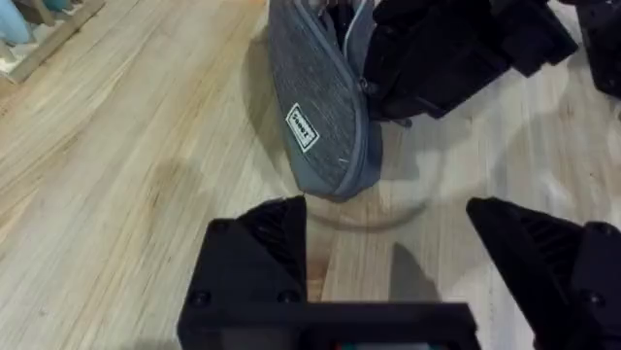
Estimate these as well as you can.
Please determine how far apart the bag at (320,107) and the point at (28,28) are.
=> Approximately 25.5 cm
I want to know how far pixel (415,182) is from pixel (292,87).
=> Approximately 14.4 cm
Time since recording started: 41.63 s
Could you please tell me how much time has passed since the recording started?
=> 41.63 s
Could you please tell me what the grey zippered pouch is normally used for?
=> It is normally used for holding and carrying small items, such as pens and pencils.
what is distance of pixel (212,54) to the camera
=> Approximately 36.2 cm
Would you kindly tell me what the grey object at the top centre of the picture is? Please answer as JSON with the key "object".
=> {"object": "zippered pouch"}
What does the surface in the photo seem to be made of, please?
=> It seems to be made of light-coloured wood or a wood-look material.
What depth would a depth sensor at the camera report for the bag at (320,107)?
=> Approximately 27.4 cm
